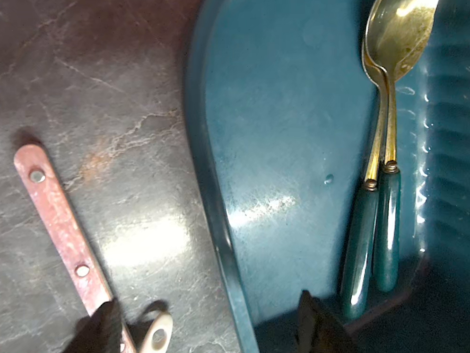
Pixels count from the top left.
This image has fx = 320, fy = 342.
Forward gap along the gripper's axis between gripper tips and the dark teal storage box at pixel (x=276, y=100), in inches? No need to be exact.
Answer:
about 4 in
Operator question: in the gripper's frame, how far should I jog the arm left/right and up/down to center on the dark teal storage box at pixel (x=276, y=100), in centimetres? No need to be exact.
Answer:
right by 3 cm / up by 3 cm
